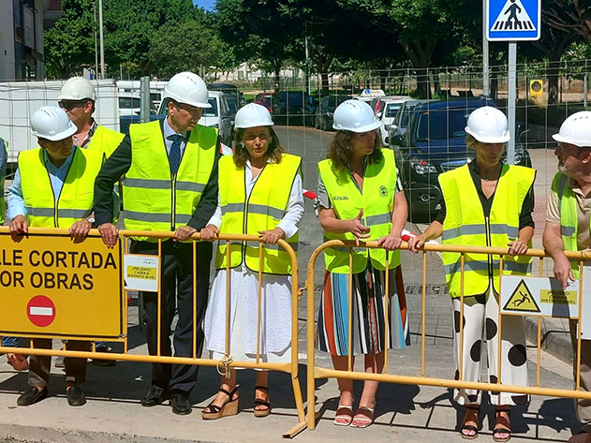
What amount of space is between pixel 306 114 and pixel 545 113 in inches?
95.1

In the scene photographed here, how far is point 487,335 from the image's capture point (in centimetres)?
551

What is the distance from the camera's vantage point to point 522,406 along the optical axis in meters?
6.05

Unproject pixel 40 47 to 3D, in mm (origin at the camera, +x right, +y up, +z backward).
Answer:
(-13373, 9150, -52206)

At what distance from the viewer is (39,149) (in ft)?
20.8

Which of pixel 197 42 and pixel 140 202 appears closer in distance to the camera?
pixel 140 202

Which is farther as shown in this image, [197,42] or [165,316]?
[197,42]

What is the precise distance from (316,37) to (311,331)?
50.8m

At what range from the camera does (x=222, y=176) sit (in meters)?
5.81

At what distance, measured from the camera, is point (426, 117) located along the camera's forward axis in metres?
11.8

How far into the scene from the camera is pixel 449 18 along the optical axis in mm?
40418

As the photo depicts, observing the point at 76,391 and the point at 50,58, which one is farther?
the point at 50,58

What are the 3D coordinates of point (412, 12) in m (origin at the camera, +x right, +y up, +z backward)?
(5.07, 9.05, -42.66)

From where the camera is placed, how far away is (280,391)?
21.1 ft

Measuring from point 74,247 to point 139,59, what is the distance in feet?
250

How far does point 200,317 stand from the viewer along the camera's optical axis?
6022 millimetres

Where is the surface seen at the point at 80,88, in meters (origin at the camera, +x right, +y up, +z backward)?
(-1.57, 0.97, -7.22)

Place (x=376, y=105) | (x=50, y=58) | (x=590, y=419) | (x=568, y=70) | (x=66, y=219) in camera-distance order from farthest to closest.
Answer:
(x=50, y=58), (x=376, y=105), (x=568, y=70), (x=66, y=219), (x=590, y=419)

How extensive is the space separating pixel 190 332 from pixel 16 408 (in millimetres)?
1140

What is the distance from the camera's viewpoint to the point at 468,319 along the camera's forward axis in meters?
5.50

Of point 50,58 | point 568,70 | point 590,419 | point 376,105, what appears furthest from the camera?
point 50,58

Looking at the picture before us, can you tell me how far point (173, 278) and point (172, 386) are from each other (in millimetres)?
652

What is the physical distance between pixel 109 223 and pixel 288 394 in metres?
1.59
